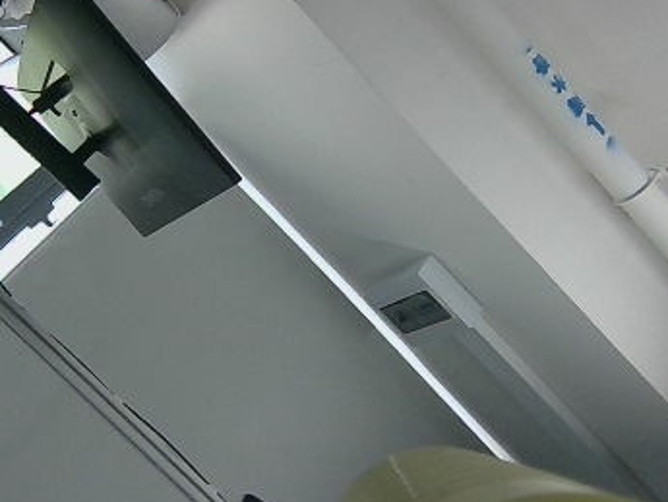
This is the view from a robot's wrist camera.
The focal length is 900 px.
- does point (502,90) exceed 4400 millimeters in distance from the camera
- no
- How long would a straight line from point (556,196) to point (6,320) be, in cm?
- 173.1 centimeters
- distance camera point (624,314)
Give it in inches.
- 104.3 inches
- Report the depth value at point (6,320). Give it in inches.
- 52.1 inches
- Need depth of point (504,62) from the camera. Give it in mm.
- 2562 millimeters
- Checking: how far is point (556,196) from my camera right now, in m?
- 2.616 meters
